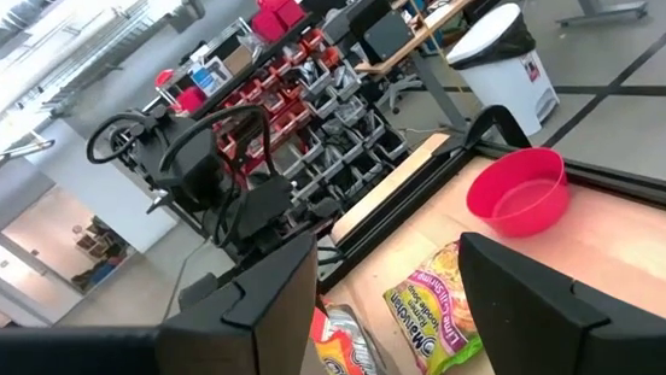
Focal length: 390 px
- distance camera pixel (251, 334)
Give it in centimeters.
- That's 5.8 centimeters.
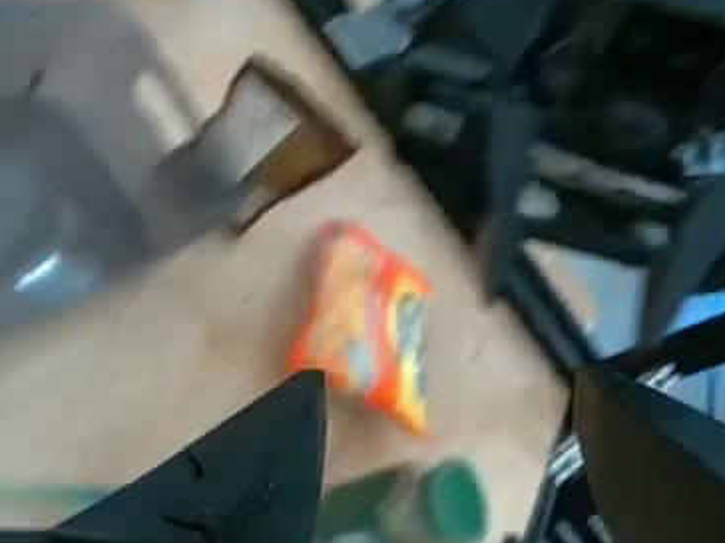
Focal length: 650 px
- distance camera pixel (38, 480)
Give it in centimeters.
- That's 29.8 centimeters.
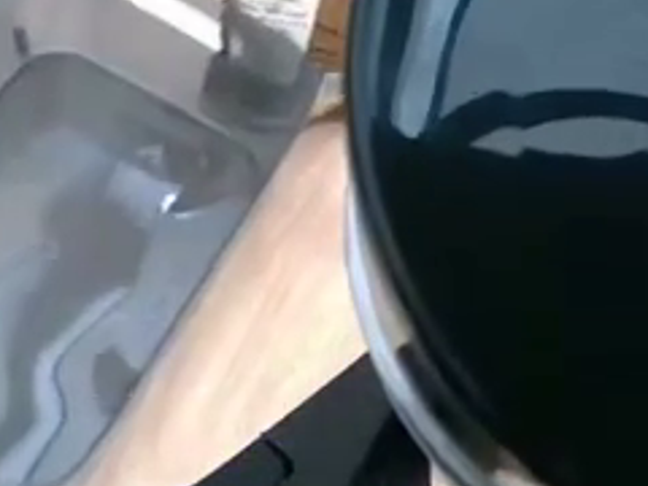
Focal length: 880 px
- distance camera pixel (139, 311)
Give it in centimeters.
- That's 39.0 centimeters.
